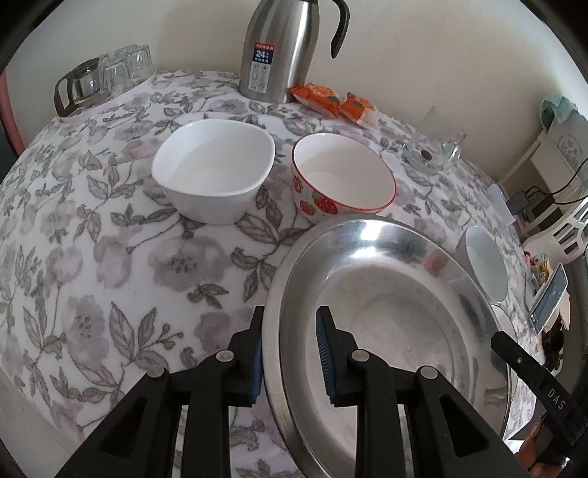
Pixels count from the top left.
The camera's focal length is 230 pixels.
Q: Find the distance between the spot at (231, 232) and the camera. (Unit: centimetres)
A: 22.2 cm
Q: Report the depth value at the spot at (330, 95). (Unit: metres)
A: 0.363 m
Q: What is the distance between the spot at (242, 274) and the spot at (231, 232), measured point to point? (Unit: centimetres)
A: 4.6 cm
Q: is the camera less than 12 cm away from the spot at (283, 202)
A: nope
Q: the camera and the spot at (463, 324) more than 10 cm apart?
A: yep
